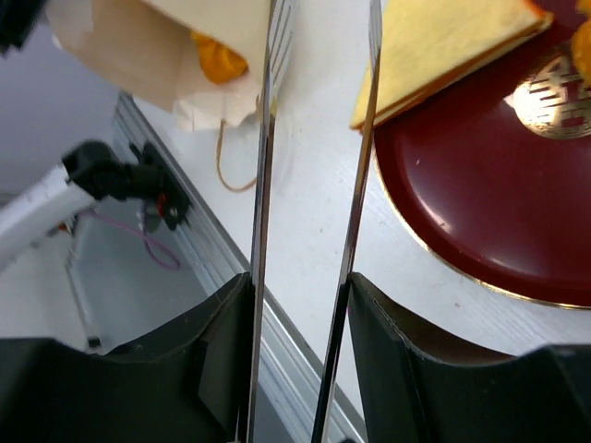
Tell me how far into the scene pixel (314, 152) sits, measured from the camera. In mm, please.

It's roughly 419 mm from the lens.

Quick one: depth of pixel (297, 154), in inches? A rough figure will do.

Depth: 17 in.

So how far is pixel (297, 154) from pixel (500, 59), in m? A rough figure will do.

0.23 m

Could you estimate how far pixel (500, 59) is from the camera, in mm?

The camera is 283 mm from pixel (500, 59).

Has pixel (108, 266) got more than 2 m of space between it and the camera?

nope

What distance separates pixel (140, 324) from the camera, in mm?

The depth is 718 mm.

